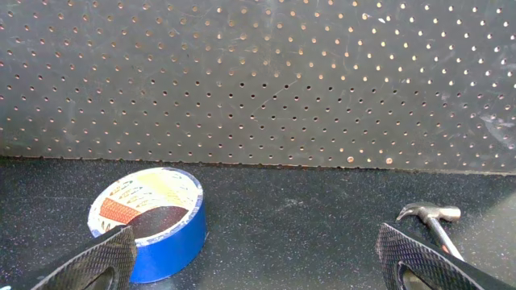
- the tape at column 149, row 221 side relative to gripper (left/right): left
- the tape at column 149, row 221 depth from viewpoint (metres): 0.265
